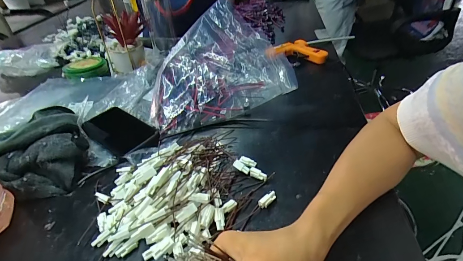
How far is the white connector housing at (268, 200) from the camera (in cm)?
34.5
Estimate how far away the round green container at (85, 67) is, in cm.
69.2
